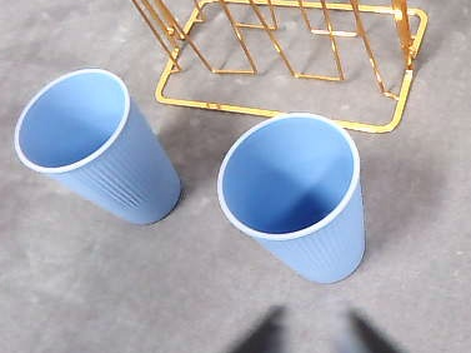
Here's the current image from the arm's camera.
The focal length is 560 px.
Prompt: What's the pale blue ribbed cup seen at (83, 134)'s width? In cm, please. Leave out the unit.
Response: 7.4

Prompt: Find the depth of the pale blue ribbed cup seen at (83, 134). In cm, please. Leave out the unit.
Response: 42.7

